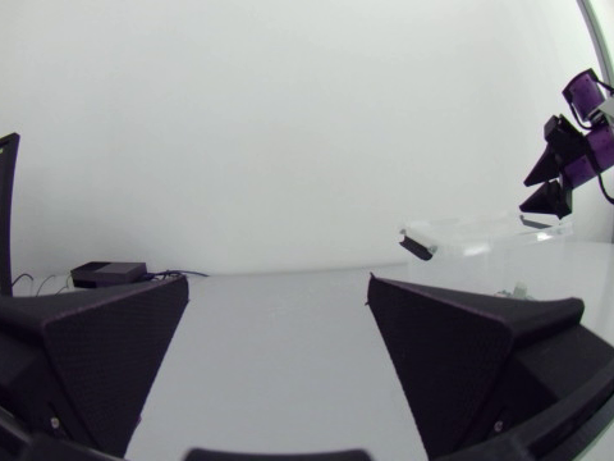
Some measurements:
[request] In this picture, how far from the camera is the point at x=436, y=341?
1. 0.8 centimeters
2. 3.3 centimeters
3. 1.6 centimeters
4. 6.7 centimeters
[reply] 4
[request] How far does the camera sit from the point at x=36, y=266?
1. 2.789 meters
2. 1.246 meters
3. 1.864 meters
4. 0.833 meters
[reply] 4
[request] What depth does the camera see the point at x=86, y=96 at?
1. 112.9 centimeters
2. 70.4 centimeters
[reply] 2
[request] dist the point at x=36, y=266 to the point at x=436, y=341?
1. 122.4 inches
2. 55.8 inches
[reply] 2
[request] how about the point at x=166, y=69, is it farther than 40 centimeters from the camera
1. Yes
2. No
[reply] 1
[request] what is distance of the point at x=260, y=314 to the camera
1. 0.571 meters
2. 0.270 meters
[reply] 1
